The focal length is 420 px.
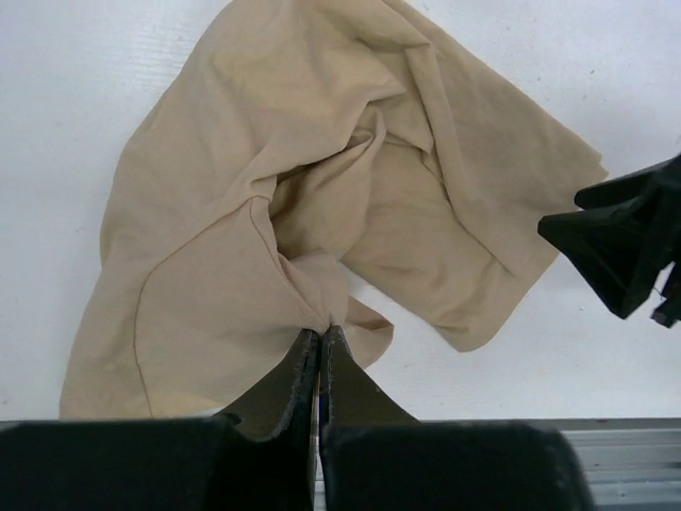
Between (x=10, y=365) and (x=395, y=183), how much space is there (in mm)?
319

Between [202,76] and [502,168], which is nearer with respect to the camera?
[202,76]

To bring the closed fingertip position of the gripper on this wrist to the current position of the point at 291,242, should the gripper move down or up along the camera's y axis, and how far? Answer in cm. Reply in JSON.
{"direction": "up", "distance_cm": 3.5}

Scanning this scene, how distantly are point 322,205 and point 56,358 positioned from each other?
0.24 metres

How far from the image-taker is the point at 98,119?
27.5 centimetres

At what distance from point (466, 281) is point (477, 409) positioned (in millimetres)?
132

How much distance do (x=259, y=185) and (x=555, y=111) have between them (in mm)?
246

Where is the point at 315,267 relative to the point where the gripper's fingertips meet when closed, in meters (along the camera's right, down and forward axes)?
(-0.007, -0.020, 0.053)

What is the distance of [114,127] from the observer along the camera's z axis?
277mm

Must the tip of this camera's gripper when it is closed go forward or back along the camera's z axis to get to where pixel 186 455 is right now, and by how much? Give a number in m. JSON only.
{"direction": "back", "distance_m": 0.116}

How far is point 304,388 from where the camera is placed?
3.51 inches

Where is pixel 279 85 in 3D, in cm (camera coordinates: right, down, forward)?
(-4.0, -10.0, 23.9)

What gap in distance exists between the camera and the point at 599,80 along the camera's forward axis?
31.9 cm

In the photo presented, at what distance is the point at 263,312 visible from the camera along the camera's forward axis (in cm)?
16.9

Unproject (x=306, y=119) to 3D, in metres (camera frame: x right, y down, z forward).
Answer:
(-0.024, -0.082, 0.244)

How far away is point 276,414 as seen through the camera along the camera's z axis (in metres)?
0.07

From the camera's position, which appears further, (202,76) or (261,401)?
(202,76)

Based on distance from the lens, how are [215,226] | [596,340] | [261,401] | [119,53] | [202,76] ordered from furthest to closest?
[596,340], [119,53], [202,76], [215,226], [261,401]

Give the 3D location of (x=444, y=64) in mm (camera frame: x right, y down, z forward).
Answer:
(67, -135, 286)

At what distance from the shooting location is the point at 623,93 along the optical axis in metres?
0.32

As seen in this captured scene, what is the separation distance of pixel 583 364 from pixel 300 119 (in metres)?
0.34

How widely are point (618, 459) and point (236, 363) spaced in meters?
0.44

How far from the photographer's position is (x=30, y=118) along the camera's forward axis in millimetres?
269

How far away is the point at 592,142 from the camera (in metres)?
0.33

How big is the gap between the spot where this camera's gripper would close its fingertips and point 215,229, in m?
0.08

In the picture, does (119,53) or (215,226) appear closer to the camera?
(215,226)

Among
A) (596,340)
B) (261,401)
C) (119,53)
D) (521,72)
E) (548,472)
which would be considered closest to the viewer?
(548,472)
